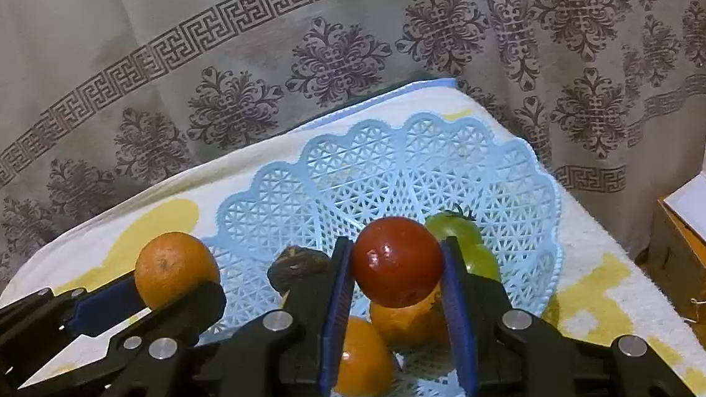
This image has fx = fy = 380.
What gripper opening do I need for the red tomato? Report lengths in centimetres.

2.7

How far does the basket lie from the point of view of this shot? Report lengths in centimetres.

25.6

